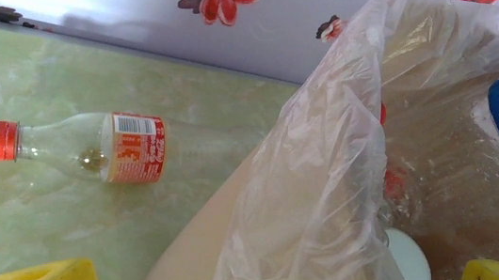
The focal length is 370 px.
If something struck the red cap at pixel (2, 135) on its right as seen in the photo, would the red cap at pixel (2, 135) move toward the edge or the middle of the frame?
the edge
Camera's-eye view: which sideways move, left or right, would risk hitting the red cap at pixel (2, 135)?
left
